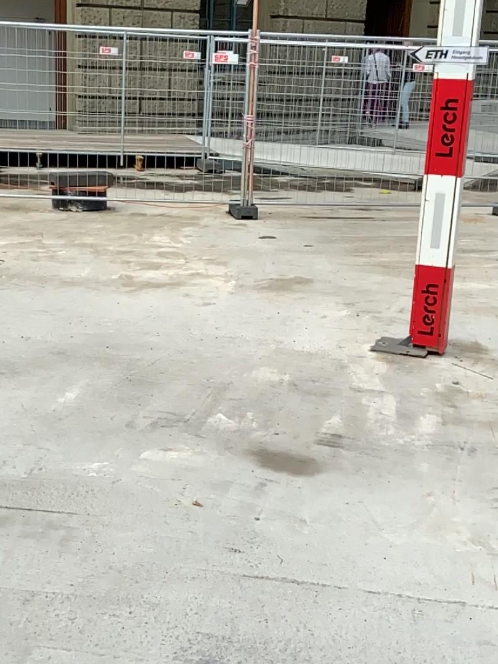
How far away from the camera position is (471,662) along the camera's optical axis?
8.54 ft

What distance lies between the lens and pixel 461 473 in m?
3.92

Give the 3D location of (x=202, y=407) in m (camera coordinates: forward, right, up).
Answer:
(4.44, -0.21, -0.35)

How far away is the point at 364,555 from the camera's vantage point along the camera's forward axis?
3.16m

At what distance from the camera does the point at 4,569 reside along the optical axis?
9.51ft

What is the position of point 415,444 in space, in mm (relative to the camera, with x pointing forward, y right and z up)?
(4195, 699, -478)

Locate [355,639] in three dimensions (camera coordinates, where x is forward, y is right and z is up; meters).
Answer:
(2.68, 0.29, -0.83)

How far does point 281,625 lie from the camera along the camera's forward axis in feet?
8.93

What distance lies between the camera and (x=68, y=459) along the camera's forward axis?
3.76 meters

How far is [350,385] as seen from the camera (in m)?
4.94

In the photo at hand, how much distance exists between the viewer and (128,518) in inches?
130

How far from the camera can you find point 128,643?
258cm
